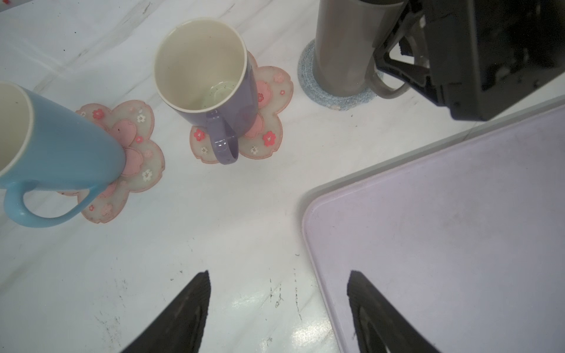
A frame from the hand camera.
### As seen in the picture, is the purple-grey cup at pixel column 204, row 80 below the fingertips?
No.

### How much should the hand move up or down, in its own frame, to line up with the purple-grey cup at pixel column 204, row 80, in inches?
It's 2.8 inches up in the gripper's frame.

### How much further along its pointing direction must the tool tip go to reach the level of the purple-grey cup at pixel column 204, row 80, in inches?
About 7.8 inches along the axis.

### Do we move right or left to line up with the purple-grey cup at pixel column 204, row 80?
Looks like left.

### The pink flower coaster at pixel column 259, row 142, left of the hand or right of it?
That's left.

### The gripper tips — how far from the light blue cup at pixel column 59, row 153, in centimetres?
22.0 centimetres from the fingertips.

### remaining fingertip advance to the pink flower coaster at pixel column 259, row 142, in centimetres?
Roughly 17.7 centimetres.

